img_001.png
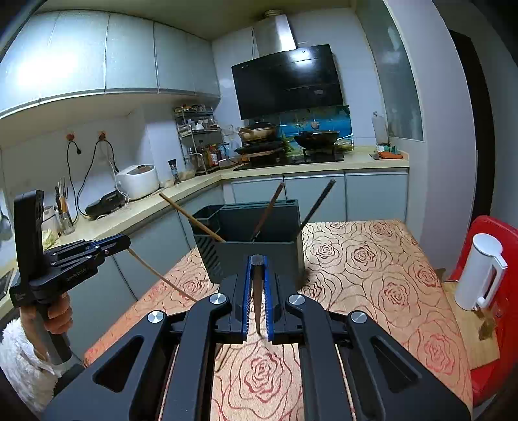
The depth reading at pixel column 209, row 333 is fifty-seven millimetres.
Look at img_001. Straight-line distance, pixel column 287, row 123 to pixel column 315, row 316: one thousand six hundred eighty millimetres.
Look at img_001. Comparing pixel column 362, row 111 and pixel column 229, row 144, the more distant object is pixel column 229, row 144.
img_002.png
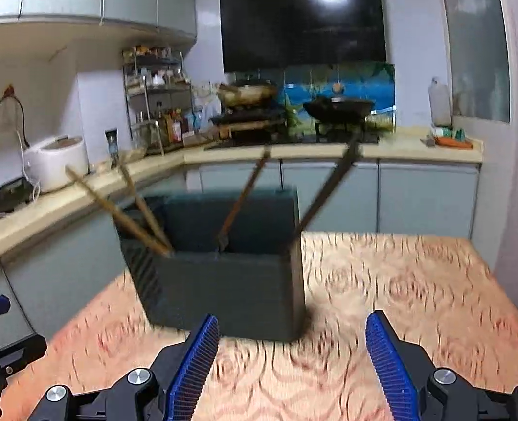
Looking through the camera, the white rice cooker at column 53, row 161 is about nine hundred fifty millimetres away.
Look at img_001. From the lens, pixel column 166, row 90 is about one thousand seventy-five millimetres away.
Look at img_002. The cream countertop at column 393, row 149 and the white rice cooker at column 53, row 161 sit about one thousand two hundred fifty millimetres from each other.
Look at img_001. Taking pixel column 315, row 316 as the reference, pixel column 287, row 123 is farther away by one thousand four hundred seventy millimetres.
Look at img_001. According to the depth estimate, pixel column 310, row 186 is one thousand one hundred sixteen millimetres from the camera.
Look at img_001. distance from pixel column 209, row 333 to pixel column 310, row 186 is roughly one thousand one hundred twenty-four millimetres
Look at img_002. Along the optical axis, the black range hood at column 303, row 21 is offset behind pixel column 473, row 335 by one thousand twenty-one millimetres.
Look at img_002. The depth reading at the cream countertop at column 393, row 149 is nine hundred fifty-eight millimetres.
